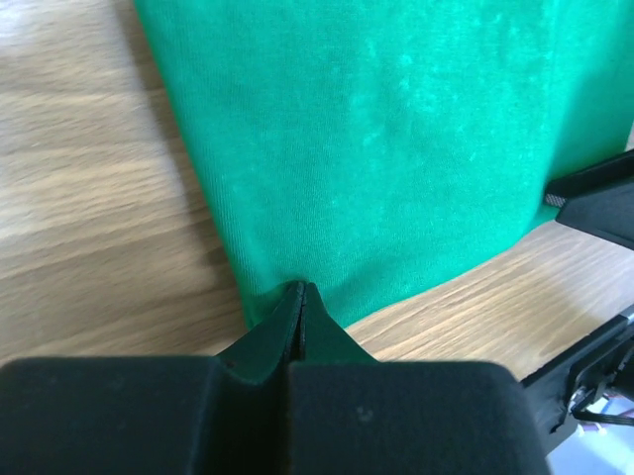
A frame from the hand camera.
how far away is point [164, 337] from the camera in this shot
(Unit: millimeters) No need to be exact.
132

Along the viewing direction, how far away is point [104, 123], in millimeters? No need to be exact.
101

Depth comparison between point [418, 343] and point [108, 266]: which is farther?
point [418, 343]

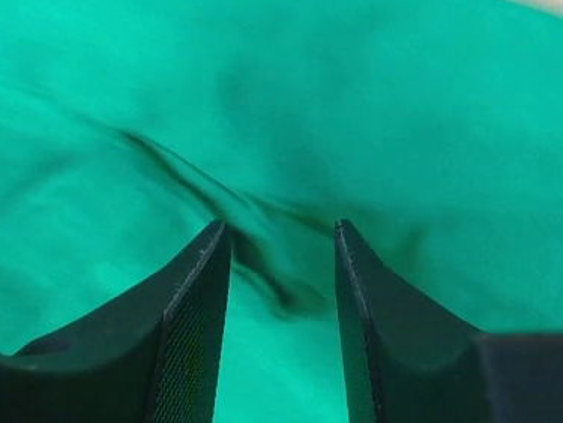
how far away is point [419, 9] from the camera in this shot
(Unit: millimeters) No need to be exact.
150

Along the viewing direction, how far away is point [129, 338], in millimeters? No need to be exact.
81

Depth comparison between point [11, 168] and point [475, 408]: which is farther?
point [11, 168]

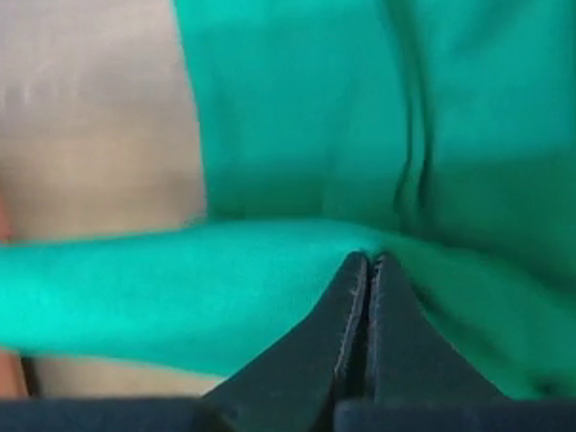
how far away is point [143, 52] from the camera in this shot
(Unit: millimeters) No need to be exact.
427

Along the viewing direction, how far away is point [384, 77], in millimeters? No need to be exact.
306

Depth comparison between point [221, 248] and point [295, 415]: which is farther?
point [221, 248]

